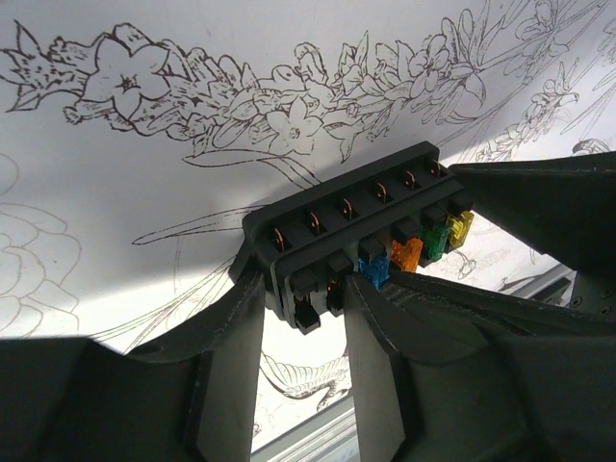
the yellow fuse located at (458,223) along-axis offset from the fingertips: 0.026 m.
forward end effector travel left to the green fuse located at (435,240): 0.019 m.
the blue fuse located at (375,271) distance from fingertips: 0.033 m.
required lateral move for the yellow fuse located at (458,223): Right.
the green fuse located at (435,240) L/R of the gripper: Right.
